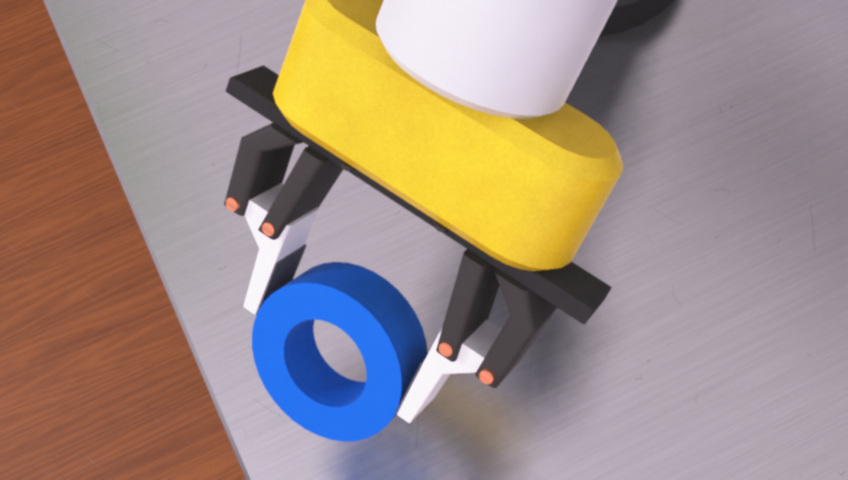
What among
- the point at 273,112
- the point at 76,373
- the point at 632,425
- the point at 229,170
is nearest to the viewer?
the point at 273,112

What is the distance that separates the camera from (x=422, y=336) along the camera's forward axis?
0.36 meters

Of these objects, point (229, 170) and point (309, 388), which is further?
point (229, 170)

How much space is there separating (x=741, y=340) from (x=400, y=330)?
23.2cm

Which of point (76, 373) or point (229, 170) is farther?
point (76, 373)

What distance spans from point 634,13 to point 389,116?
29.2 centimetres

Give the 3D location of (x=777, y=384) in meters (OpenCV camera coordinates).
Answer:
(0.166, 0.068, 0.514)

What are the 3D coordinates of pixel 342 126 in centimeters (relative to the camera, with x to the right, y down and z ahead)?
(-2.3, -3.3, 31.6)

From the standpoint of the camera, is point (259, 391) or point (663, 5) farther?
point (663, 5)

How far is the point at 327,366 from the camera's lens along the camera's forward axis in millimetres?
387

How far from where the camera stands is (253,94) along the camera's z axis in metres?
0.34

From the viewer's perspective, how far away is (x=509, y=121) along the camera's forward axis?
296 mm

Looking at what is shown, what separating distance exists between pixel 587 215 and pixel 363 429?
0.11 m

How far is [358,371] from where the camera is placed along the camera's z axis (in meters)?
0.52

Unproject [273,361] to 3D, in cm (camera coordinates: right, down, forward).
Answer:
(-5.1, 4.1, 37.3)

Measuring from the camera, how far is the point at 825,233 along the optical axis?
54.0 centimetres

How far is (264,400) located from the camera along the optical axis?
1.691 feet

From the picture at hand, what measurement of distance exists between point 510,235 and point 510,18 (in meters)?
0.06

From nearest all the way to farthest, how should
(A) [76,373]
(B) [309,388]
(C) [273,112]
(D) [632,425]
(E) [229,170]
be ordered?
(C) [273,112]
(B) [309,388]
(D) [632,425]
(E) [229,170]
(A) [76,373]

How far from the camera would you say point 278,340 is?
369 mm

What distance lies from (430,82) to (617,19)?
30.1cm

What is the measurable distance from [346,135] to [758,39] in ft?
1.11

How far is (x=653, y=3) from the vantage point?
56.3cm
